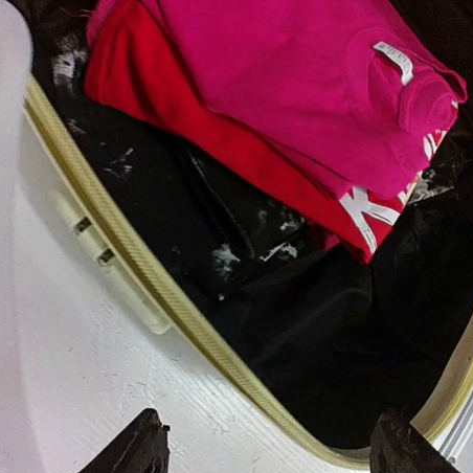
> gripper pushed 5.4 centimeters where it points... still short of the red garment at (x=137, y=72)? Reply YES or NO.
YES
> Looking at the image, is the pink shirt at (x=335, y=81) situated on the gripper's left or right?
Right
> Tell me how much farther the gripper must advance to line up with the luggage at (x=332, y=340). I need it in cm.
~14.2 centimeters
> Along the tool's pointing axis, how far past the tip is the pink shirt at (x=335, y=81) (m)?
~0.164 meters
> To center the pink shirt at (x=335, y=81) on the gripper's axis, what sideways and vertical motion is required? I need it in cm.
Right: 3.9 centimeters / up: 9.2 centimeters
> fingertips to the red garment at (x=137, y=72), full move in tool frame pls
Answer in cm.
Left: 7.3 centimeters / up: 10.0 centimeters / forward: 13.1 centimeters
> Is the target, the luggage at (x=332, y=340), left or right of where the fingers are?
Right
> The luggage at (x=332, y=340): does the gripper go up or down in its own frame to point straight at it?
Down
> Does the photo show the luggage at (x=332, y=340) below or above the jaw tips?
Above
